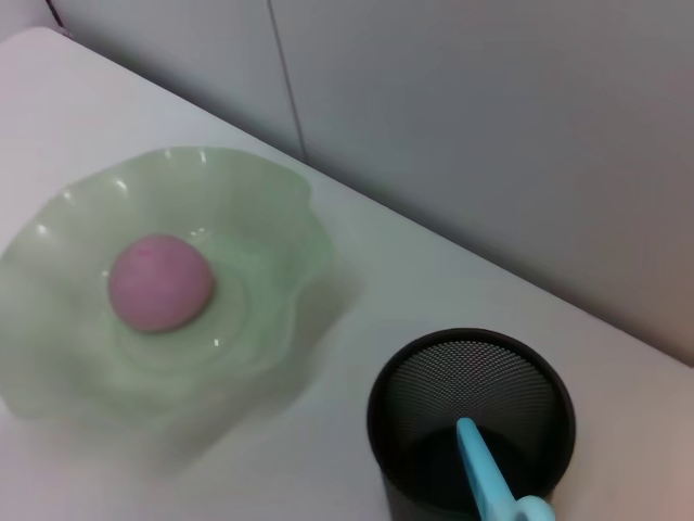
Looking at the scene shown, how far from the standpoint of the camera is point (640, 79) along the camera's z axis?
28.8 cm

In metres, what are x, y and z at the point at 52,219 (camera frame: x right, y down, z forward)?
(-0.204, -0.029, 0.448)

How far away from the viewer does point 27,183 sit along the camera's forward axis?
1.827 feet

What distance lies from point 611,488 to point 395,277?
181 millimetres

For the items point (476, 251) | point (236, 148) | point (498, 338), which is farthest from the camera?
point (236, 148)

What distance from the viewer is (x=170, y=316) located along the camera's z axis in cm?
42.0

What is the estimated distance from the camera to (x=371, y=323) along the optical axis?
0.424m

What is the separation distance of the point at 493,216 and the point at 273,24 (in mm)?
201

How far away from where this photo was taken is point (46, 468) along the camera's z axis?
15.32 inches

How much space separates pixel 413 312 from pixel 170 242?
16.4cm

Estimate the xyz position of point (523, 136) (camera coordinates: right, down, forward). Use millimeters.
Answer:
(92, -69, 359)

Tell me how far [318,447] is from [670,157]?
0.778 feet

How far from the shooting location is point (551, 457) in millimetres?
280

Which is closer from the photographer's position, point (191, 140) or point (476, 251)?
point (476, 251)

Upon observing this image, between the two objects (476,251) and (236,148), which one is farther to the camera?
(236,148)

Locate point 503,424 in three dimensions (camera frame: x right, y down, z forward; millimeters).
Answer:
(76, 82, 334)

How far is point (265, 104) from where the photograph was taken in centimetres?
53.9

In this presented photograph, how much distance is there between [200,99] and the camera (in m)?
0.616

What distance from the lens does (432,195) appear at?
18.07 inches

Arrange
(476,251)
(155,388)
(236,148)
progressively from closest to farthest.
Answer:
(155,388) < (476,251) < (236,148)

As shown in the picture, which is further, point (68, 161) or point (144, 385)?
point (68, 161)

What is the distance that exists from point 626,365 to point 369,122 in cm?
22.6

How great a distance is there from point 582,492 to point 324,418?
0.476 ft
